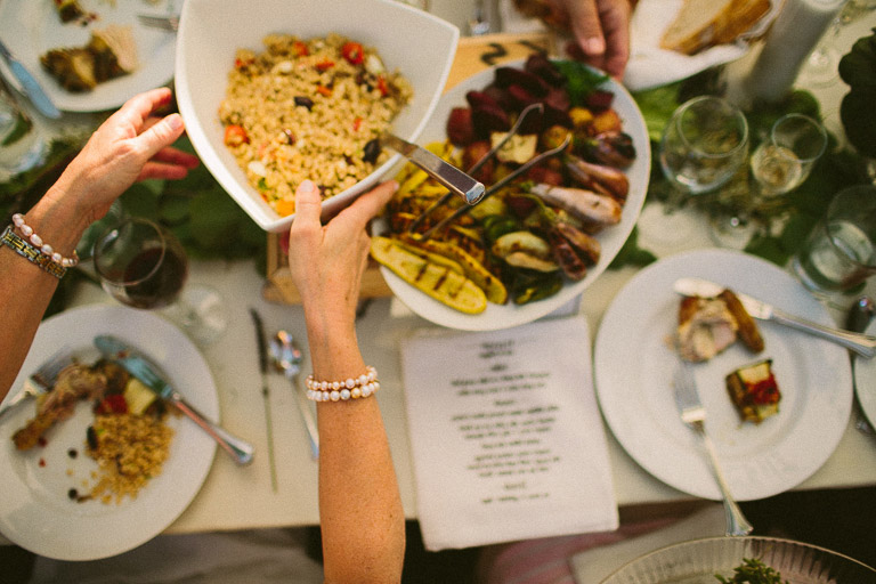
The real width of the printed menu card is roughly 20.0 centimetres.
The real width of the grilled vegetable platter is roughly 30.3 centimetres.
Edge to edge, the stemmed glass @ column 698, row 155 spans 8.8 centimetres.
End to end, the serving fork @ column 697, row 424 spans about 18.0 centimetres.
